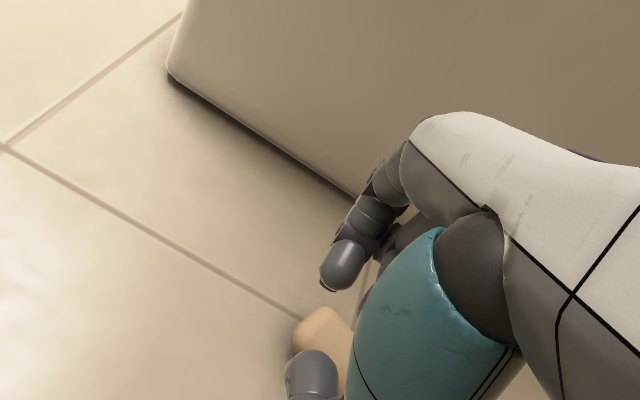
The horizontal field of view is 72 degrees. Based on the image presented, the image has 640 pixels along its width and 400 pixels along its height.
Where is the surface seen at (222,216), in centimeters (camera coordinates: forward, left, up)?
(37.5, 8.3, -1.4)

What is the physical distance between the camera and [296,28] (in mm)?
353

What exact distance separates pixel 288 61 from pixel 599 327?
1.130 ft

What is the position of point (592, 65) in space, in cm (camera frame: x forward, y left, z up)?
(31.3, -19.4, 9.6)

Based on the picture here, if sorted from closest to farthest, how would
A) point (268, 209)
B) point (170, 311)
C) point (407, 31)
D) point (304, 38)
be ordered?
point (170, 311)
point (407, 31)
point (304, 38)
point (268, 209)

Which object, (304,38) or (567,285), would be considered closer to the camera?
(567,285)

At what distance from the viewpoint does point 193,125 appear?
1.357ft

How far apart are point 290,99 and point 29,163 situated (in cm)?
21.0

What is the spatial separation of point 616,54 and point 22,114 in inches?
16.98

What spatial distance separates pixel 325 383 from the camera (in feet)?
0.538

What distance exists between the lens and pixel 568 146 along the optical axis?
0.359 m

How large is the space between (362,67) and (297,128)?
0.091 metres

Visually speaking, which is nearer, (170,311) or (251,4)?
(170,311)

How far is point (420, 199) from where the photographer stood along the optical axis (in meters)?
0.136

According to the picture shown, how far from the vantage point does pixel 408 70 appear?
1.155ft

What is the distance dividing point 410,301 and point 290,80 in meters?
0.319

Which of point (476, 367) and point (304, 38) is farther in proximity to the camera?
point (304, 38)

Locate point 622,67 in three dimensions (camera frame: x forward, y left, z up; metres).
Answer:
(0.309, -0.212, 0.093)

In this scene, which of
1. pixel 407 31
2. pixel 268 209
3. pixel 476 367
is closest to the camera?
pixel 476 367

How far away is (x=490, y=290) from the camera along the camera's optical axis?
3.47 inches

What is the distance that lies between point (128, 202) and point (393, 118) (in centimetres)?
22.8

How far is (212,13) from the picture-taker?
0.364 meters

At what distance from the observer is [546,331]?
7.5 centimetres
